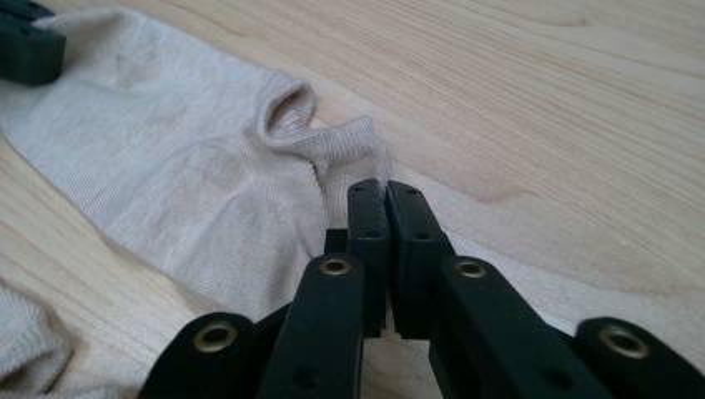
Measured from the camera, the spot at pixel (635, 19) is 6.2 in away.
In the depth comparison of the spot at pixel (416, 198) and the spot at pixel (617, 147), the closer one is the spot at pixel (416, 198).
The z-distance from the camera to the spot at pixel (421, 351) is 3.8 in.
The spot at pixel (506, 311) sits 2.3 in from the camera.
The distance from the camera to the spot at pixel (665, 286) is 4.1 in.
The direct distance between the spot at pixel (443, 311) and the spot at pixel (506, 311) works out to 0.6 in.
